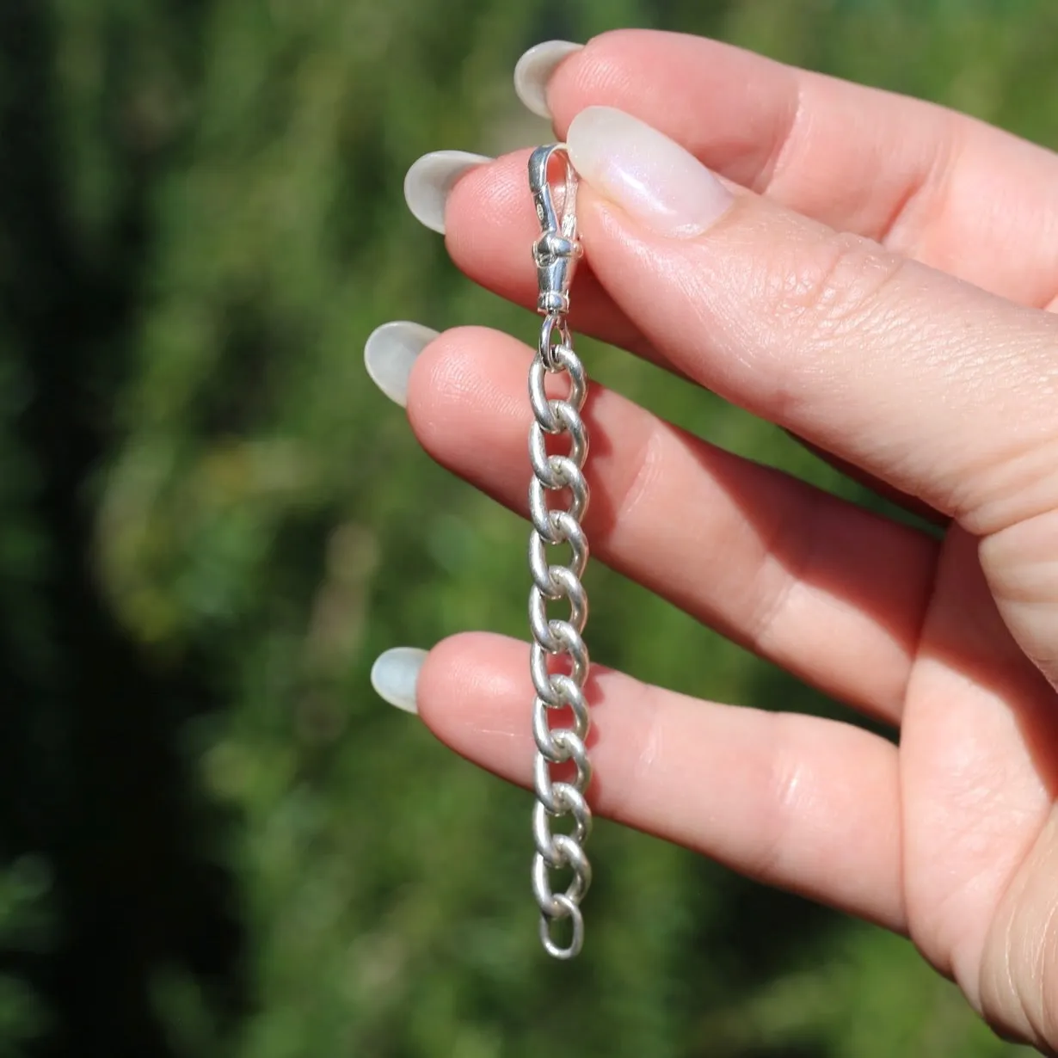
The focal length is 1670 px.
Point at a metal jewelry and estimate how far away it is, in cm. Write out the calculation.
Pixel: (548, 575)
Opposite edges: (555, 144), (561, 956)
Size in pixels = sqrt((561 - 555)**2 + (956 - 144)**2) = 812 px
True size ~ 9.7 cm
Depth = focal length * true size / size in pixels = 1670 * 9.7 / 812 = 19.9 cm
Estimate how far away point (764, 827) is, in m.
0.220
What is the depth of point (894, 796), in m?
0.221
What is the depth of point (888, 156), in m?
0.229
